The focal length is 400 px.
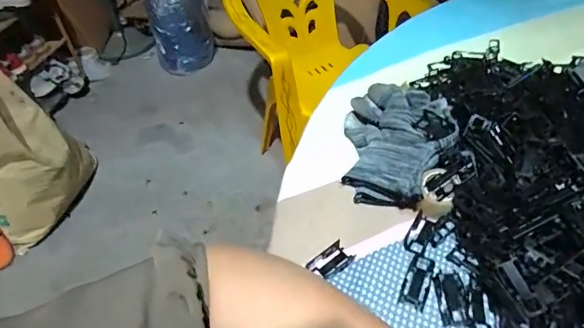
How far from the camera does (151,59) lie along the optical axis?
2.524 meters

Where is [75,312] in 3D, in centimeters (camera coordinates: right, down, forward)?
(-11.9, 8.1, 21.9)

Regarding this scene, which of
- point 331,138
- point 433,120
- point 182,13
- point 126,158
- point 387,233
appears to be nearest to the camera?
point 387,233

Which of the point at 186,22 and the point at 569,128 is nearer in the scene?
the point at 569,128

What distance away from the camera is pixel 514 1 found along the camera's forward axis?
0.622 metres

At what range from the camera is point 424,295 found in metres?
0.295

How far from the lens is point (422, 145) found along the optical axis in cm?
36.1

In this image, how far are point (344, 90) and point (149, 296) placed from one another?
355 millimetres

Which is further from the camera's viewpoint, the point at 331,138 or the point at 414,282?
the point at 331,138

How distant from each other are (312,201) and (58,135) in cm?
133.4

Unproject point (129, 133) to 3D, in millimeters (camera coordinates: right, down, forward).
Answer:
(-763, -141, 1876)

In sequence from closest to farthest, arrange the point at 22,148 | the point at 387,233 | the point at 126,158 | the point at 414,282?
the point at 414,282 → the point at 387,233 → the point at 22,148 → the point at 126,158

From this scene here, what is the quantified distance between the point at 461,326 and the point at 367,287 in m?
0.068

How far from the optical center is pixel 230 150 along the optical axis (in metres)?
1.713

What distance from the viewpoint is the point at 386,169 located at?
14.16 inches

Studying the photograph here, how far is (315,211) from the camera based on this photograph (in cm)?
36.4

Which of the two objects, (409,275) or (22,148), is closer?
(409,275)

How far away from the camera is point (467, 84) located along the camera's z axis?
1.345 ft

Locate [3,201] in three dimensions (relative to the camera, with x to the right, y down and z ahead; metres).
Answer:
(-0.927, 0.122, 1.288)

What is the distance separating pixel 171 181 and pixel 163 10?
2.832 feet

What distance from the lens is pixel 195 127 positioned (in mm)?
1826

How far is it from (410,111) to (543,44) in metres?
0.260

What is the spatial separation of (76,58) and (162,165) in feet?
3.068
